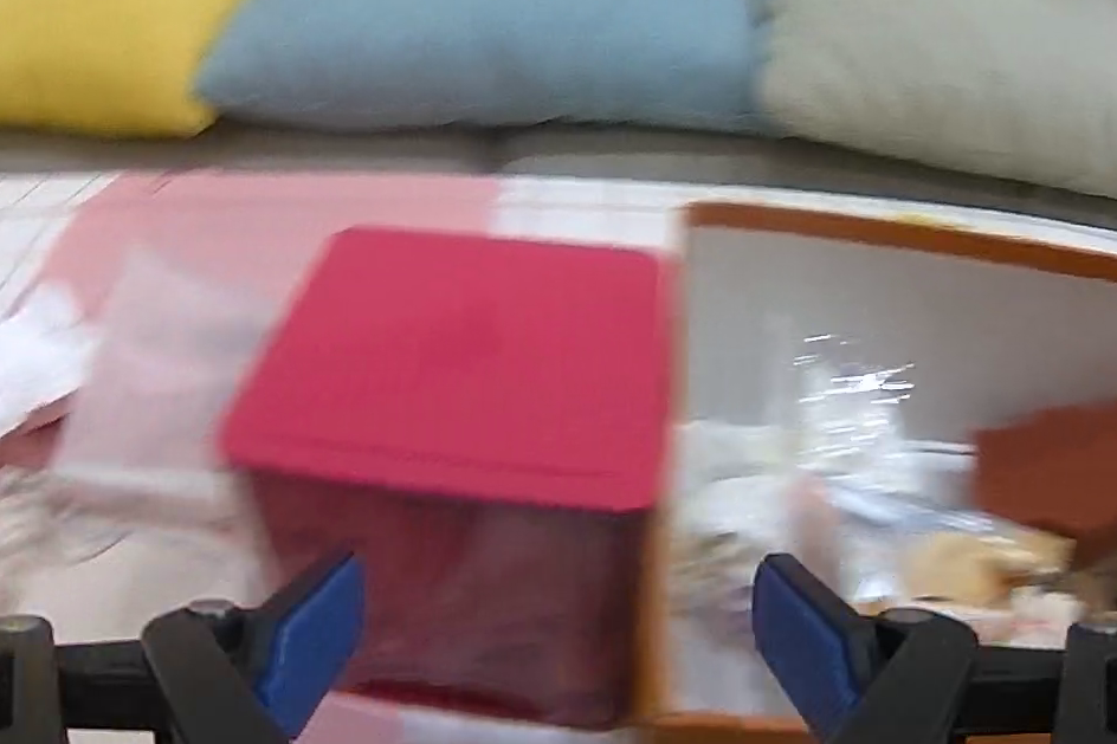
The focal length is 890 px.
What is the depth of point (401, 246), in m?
0.29
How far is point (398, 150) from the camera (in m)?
0.64
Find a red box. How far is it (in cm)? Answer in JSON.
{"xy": [453, 412], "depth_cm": 23.3}
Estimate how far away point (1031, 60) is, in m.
0.56
